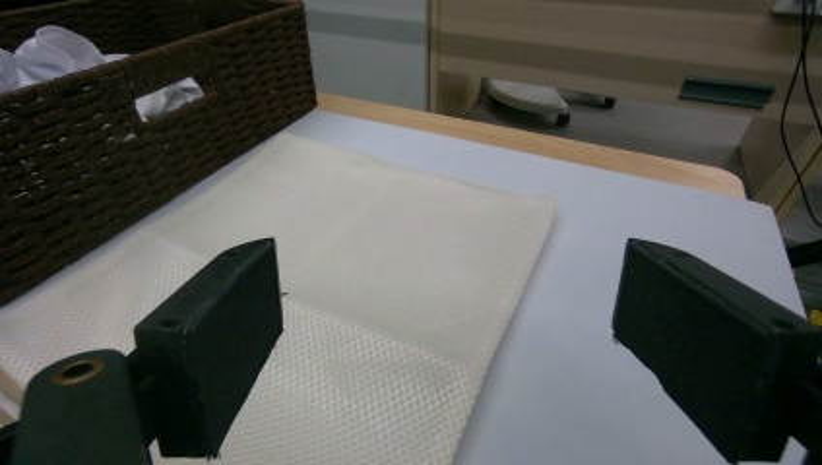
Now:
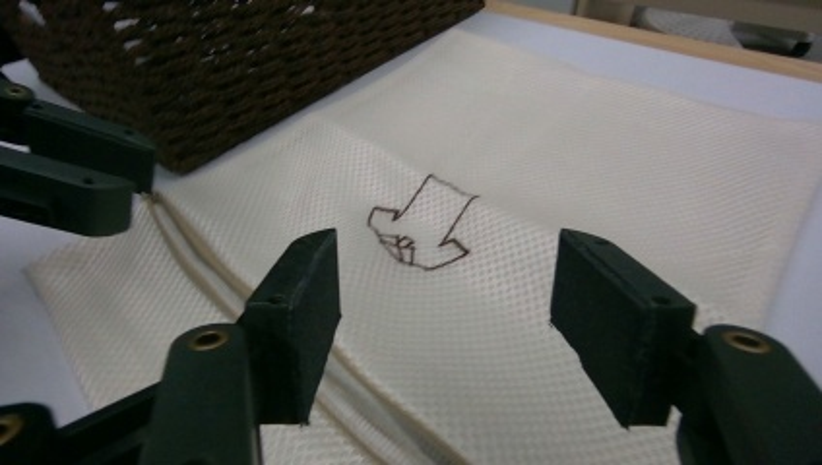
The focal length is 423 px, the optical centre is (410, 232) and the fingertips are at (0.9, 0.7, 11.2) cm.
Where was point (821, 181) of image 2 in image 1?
[545, 244]
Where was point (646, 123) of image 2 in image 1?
[432, 207]
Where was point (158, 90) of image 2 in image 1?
out of view
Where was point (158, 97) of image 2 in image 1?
out of view
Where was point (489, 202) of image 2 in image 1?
[297, 297]
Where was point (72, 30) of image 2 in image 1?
out of view
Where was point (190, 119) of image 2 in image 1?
[3, 253]
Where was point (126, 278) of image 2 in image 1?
out of view
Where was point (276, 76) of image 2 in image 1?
[101, 199]
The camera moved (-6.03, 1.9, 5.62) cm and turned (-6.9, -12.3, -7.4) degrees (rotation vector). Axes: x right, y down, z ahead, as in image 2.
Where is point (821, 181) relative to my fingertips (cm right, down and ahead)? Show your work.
In image 1: (545, 244)
Lens distortion: small
Without the rotation = (545, 244) rotated by (6.9, 12.3, 7.4) degrees = (655, 217)
Parallax in x = 655 - 821 = -166 px
Pixels from centre = 655 - 410 = 245 px
Depth = (focal length * move right - pixels from centre * move ahead) / parallax = (423 * (-6.03) - 245 * 5.62) / (-166) = (-2550.69 - 1376.9) / (-166) = -3927.59 / (-166) = 23.7 cm
Right of the camera: about 23.2 cm
Down from the camera: about -2.9 cm
Offset = (right, down, depth) - fingertips = (23.2, -2.9, 23.7) - (0.9, 0.7, 11.2) = (22.3, -3.6, 12.5) cm
If I closed now, would that point be between the fingertips? no
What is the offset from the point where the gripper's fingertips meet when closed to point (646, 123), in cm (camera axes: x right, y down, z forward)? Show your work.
In image 1: (432, 207)
Lens distortion: small
Without the rotation = (432, 207) rotated by (6.9, 12.3, 7.4) degrees = (533, 163)
Parallax in x = 533 - 646 = -113 px
Pixels from centre = 533 - 410 = 123 px
Depth = (focal length * move right - pixels from centre * move ahead) / parallax = (423 * (-6.03) - 123 * 5.62) / (-113) = (-2550.69 - 691.26) / (-113) = -3241.95 / (-113) = 28.7 cm
Right of the camera: about 16.2 cm
Down from the camera: about -7.5 cm
Offset = (right, down, depth) - fingertips = (16.2, -7.5, 28.7) - (0.9, 0.7, 11.2) = (15.3, -8.2, 17.5) cm
If I closed now, would that point be between the fingertips? no
